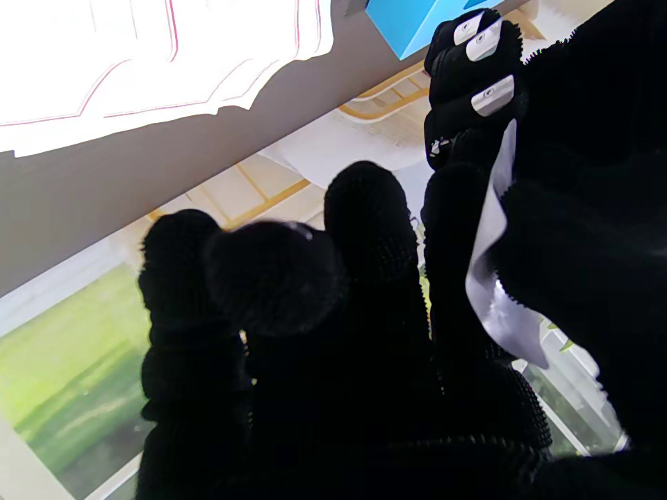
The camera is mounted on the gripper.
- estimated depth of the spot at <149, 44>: 0.168m.
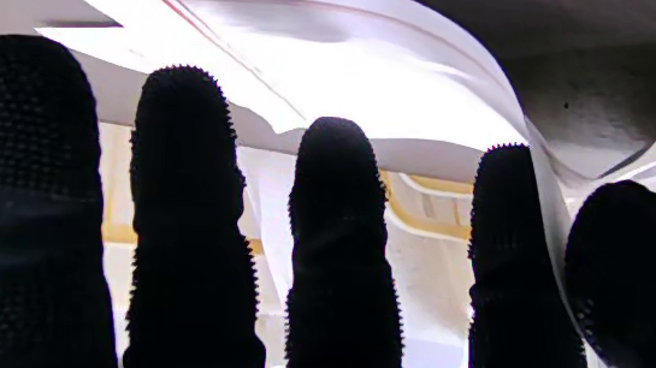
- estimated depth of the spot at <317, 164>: 0.125m.
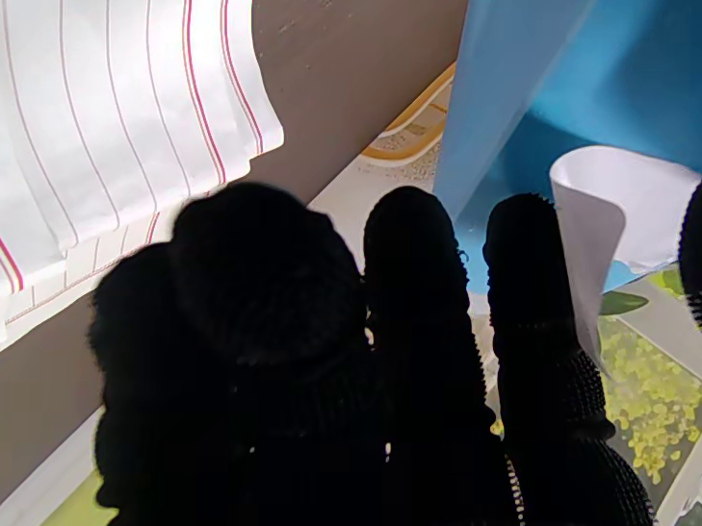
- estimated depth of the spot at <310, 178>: 0.518m.
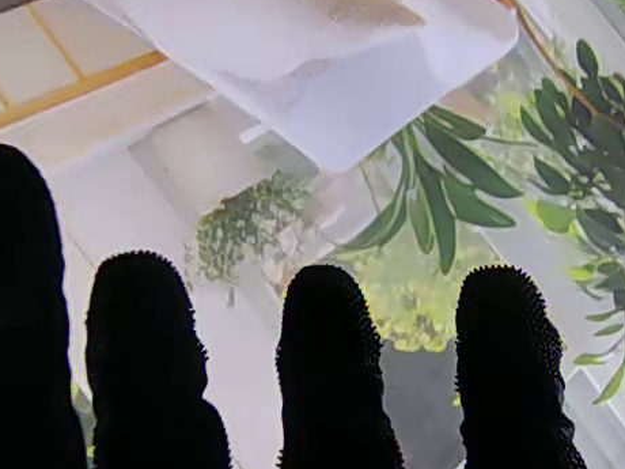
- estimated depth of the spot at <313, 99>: 0.573m.
